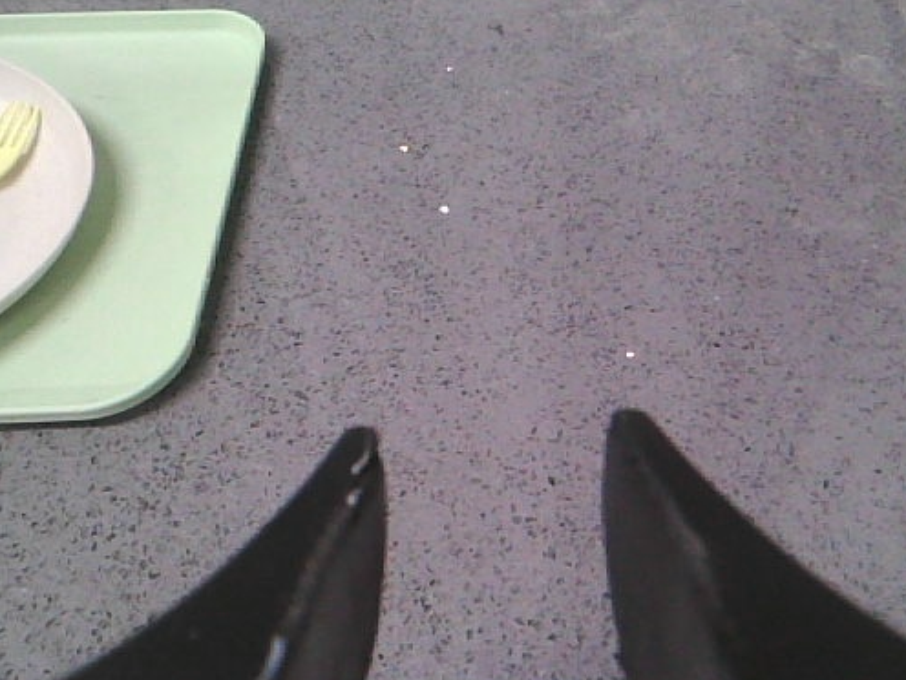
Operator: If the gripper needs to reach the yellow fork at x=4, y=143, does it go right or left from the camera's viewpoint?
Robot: left
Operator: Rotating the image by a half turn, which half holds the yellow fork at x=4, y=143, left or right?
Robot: right
